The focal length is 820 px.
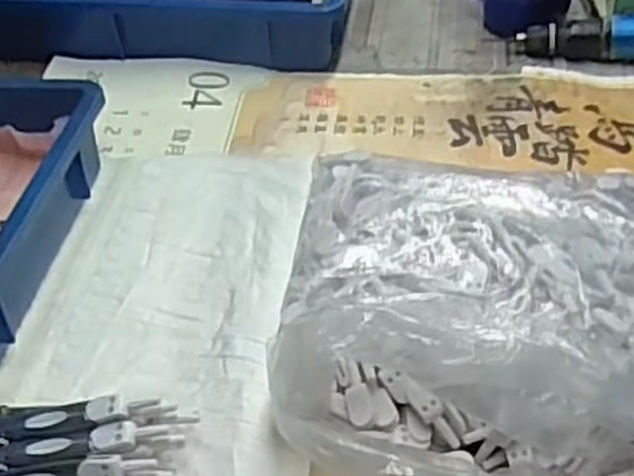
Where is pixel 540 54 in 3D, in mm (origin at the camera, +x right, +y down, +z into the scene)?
(219, -180, 798)

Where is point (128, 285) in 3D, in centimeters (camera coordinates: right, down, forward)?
(-13.4, 3.4, 58.4)

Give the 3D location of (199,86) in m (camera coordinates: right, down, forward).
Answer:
(-0.112, -0.145, 0.773)

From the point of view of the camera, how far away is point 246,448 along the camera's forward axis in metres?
0.465

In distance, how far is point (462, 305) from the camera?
474 mm

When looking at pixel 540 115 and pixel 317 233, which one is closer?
pixel 317 233

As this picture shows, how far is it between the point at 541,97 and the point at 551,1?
0.437ft

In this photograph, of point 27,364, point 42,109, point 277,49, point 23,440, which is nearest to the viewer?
point 23,440

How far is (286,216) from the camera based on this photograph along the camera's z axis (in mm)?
620

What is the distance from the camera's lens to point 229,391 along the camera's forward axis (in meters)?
0.498

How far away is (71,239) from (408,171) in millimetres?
261

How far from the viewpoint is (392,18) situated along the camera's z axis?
88.3 centimetres

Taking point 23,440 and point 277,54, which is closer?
point 23,440

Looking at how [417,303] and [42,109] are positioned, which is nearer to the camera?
[417,303]

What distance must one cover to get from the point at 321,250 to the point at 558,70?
0.356 metres

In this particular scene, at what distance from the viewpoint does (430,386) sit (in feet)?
1.540

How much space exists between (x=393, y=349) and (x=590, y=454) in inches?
4.72

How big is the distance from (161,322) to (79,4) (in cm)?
38.0

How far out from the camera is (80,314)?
1.847 ft

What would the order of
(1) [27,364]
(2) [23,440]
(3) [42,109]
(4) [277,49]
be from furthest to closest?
(4) [277,49]
(3) [42,109]
(1) [27,364]
(2) [23,440]

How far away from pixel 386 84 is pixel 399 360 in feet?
1.281

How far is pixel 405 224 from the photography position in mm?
534

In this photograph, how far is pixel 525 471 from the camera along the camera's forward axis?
1.466 ft
